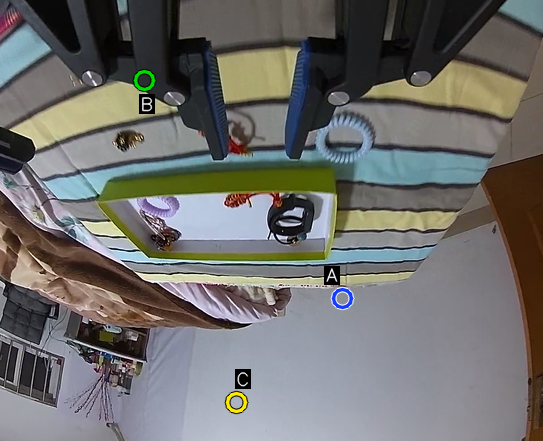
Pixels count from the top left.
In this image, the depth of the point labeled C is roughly 1404 mm.
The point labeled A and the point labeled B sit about 1460 mm from each other.
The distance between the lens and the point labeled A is 1391 mm.
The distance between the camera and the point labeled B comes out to 66 mm.
